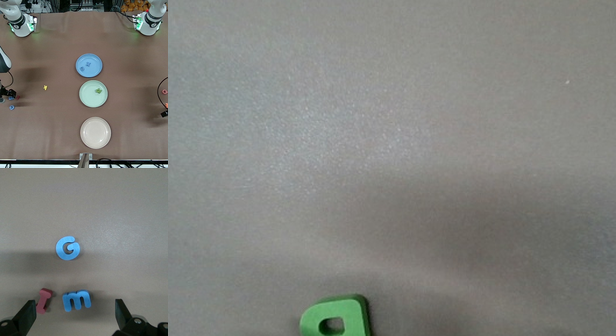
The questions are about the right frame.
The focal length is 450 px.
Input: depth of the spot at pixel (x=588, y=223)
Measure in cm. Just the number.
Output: 17.0
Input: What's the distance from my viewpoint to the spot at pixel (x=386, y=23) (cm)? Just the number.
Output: 17.9
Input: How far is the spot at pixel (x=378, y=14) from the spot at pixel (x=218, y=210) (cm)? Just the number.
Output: 10.0
